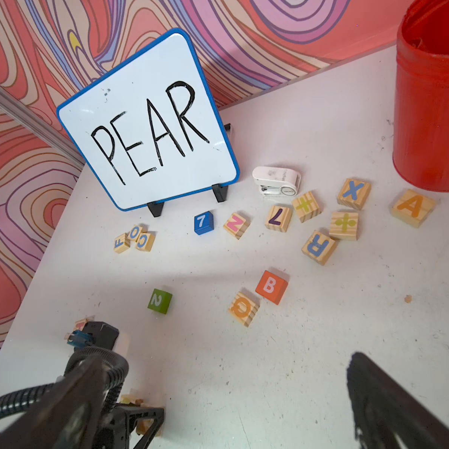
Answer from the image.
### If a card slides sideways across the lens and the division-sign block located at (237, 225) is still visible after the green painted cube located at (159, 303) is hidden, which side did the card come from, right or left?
left

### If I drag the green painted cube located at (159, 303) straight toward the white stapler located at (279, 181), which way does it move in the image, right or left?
right

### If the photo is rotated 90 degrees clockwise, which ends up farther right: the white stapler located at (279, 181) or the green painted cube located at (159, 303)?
the white stapler

